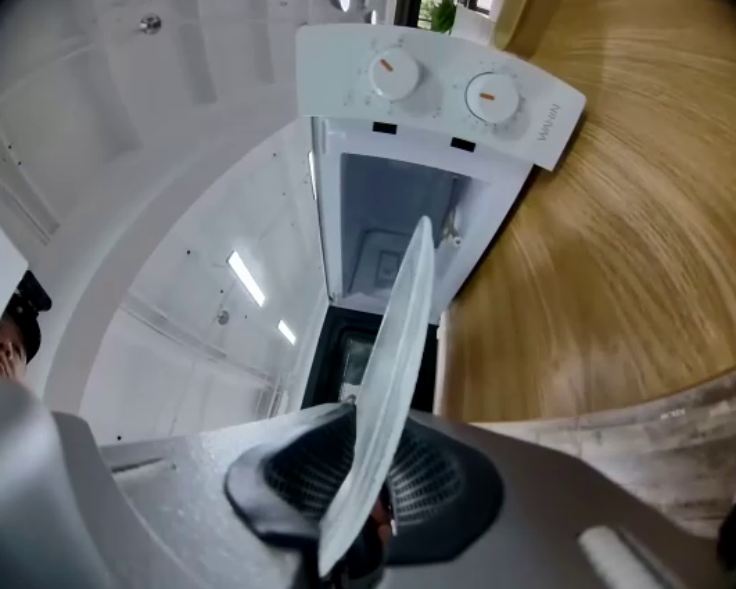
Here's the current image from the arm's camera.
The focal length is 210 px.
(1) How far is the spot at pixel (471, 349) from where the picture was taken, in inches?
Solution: The depth is 12.1 in.
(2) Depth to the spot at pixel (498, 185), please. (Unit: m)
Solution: Estimated at 0.204 m.
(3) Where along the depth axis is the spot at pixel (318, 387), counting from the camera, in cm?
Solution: Roughly 36.7 cm from the viewpoint.
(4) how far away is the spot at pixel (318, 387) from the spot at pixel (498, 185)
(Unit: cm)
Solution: I get 42.1 cm.
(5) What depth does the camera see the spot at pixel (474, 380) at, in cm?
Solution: 27.5 cm, roughly.
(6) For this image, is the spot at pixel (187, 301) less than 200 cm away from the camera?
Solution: No
